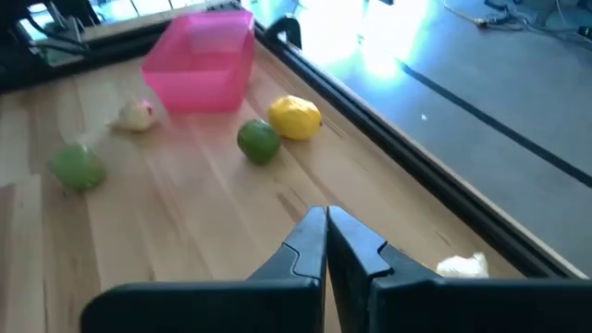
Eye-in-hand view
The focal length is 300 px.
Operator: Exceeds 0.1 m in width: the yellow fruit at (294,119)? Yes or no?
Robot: No
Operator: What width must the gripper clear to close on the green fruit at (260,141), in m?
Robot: Approximately 0.049 m
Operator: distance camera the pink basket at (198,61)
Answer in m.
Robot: Approximately 0.499 m
